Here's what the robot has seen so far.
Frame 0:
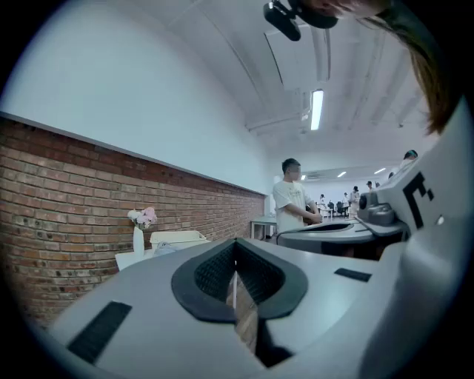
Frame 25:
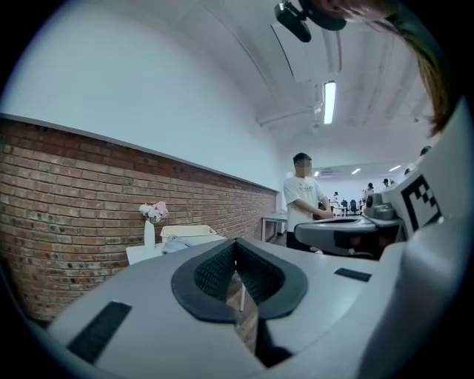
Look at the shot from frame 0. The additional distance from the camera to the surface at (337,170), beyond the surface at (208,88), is 164 cm.
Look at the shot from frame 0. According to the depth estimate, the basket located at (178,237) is 78 cm from the camera.
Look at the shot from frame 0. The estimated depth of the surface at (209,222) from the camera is 132 cm.
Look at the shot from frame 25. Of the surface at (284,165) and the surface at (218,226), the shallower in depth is the surface at (218,226).
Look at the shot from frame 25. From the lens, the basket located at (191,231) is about 84 cm away.
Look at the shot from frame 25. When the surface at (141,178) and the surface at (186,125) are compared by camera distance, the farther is the surface at (186,125).
